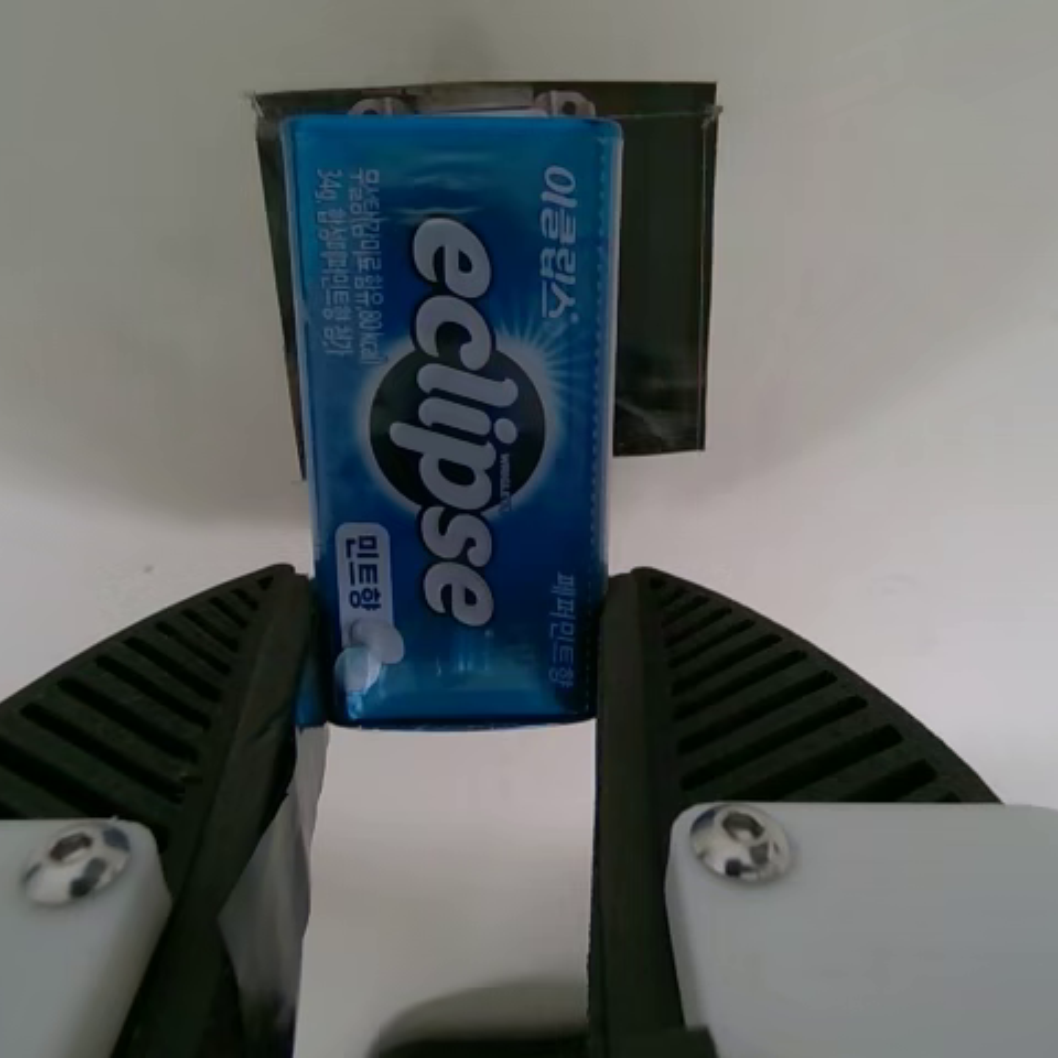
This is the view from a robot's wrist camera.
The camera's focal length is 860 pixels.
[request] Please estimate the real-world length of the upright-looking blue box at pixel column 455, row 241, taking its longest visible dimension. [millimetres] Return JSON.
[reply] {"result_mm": 76}
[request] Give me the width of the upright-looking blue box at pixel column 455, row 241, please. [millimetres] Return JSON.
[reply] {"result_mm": 38}
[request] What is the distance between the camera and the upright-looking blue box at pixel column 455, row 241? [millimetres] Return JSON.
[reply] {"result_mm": 100}
